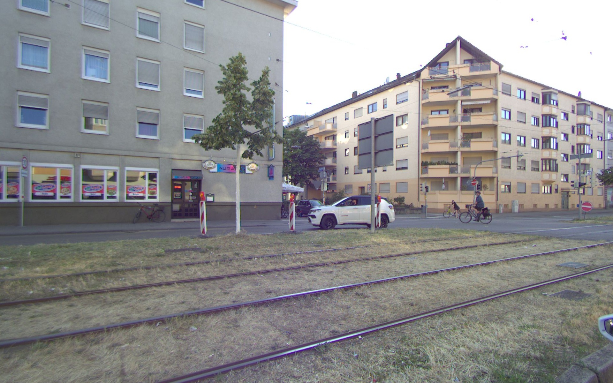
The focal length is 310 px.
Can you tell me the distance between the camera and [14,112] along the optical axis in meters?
15.1

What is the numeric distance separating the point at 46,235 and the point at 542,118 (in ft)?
167

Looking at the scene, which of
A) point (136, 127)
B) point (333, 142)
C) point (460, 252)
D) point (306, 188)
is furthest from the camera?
point (306, 188)

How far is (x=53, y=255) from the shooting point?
6.68 meters

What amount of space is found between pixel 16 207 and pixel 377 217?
17.1m

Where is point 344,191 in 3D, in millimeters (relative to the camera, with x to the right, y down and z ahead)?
(5580, -325, 50089)

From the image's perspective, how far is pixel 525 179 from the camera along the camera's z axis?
39.4 m

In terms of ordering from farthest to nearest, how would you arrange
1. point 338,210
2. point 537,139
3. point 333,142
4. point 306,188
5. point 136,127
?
point 306,188 → point 333,142 → point 537,139 → point 136,127 → point 338,210

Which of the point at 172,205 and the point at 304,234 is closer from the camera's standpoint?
the point at 304,234

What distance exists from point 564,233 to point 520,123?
32.8 m

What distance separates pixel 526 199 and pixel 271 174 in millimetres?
34861

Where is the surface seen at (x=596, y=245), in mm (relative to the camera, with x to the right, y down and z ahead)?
(8523, 1477, 9314)

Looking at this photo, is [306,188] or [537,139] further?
[306,188]

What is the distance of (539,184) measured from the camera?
41.1 meters

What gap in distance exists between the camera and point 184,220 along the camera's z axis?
1791cm

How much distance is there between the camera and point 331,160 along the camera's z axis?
51693mm

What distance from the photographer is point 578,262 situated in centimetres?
686

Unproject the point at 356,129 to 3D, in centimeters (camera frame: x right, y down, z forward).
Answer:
(196, -257, 1306)

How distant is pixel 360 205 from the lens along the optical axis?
50.7 feet

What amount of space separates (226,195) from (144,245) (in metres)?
12.5

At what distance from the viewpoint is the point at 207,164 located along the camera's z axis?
64.3 feet

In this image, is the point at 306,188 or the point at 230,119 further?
the point at 306,188

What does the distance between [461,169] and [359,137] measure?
2672 cm
